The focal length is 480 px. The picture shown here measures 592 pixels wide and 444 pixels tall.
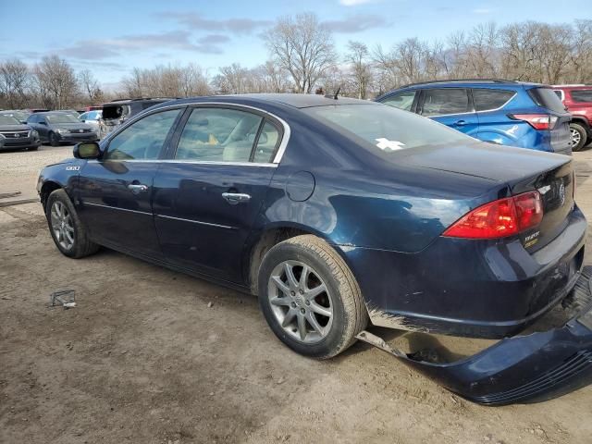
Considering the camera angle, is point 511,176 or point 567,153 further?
point 567,153

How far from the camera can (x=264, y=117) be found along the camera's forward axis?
3059 mm

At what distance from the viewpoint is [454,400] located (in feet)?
7.88

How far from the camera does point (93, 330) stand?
3.26 m

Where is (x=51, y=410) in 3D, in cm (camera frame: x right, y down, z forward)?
(-124, 96, 241)

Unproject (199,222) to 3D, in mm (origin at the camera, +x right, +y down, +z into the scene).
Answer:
(-650, 3, 3197)

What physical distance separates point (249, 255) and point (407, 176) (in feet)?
3.80

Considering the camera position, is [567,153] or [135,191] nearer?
[135,191]

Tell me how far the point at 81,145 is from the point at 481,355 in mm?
3615

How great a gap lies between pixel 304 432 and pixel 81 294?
2489 mm

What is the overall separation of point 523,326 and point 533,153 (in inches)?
46.0

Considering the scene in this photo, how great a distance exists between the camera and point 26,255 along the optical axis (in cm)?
495

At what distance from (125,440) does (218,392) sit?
52cm

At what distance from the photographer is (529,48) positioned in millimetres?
43500

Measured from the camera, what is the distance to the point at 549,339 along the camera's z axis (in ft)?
6.53

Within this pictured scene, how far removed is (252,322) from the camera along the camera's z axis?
3.30 metres

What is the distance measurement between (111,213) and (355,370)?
8.13 feet

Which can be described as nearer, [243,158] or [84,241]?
[243,158]

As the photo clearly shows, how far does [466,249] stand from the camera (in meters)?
2.13

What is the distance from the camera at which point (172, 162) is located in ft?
11.4

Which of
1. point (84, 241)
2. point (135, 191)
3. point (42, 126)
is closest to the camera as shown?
point (135, 191)

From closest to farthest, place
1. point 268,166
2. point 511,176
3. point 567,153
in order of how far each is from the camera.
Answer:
1. point 511,176
2. point 268,166
3. point 567,153

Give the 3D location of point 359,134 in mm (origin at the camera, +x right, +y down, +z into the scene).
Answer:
(374, -516, 2809)
